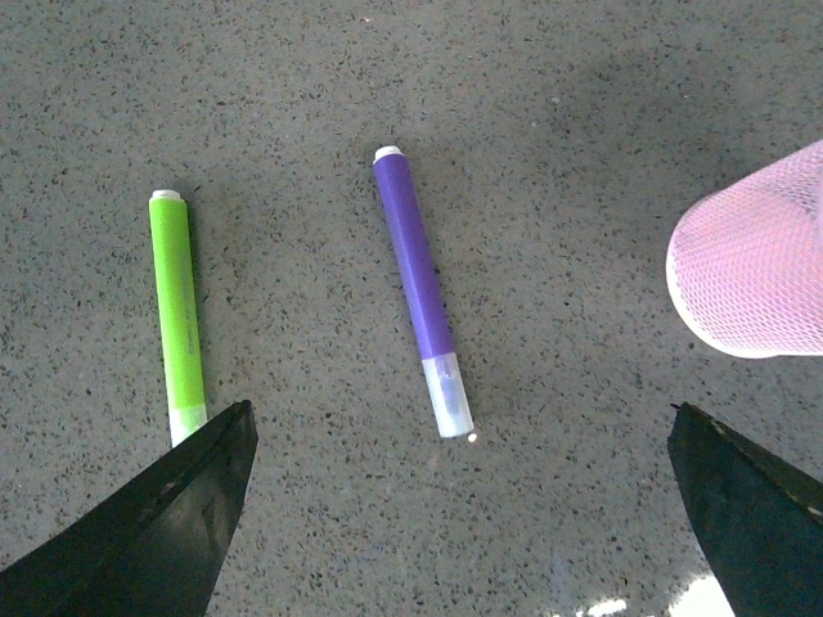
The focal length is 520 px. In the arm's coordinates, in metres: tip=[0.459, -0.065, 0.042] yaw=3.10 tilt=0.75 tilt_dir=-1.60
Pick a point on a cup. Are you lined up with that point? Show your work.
Cup: pixel (760, 270)
Spot straight below the gripper: (429, 428)
Gap right in the image ≈ 0.114 m
Gap up in the image ≈ 0.056 m
Image right, in the arm's axes = (cos(yaw), sin(yaw)) = (cos(3.10), sin(3.10)) = (-0.999, 0.042)
Image up, in the arm's axes = (-sin(yaw), cos(yaw)) = (-0.042, -0.999)
Move = gap right · image right + gap up · image up = 0.114 · (-0.999, 0.042) + 0.056 · (-0.042, -0.999) = (-0.116, -0.051) m
Goal = tip + move = (0.459, -0.065) + (-0.116, -0.051) = (0.343, -0.116) m
Length of the move = √((-0.116)² + (-0.051)²) = 0.127 m
Lined up (within 0.02 m)? 0.127 ≥ 0.02, so no
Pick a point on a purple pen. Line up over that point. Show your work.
Purple pen: pixel (417, 297)
Spot straight below the gripper: (429, 428)
Gap right in the image ≈ -0.006 m
Gap up in the image ≈ 0.056 m
Image right, in the arm's axes = (cos(yaw), sin(yaw)) = (cos(3.10), sin(3.10)) = (-0.999, 0.042)
Image up, in the arm's axes = (-sin(yaw), cos(yaw)) = (-0.042, -0.999)
Move = gap right · image right + gap up · image up = -0.006 · (-0.999, 0.042) + 0.056 · (-0.042, -0.999) = (0.004, -0.056) m
Goal = tip + move = (0.459, -0.065) + (0.004, -0.056) = (0.463, -0.121) m
Length of the move = √(0.004² + (-0.056)²) = 0.056 m
Already lined up (within 0.02 m)? 0.056 ≥ 0.02, so no
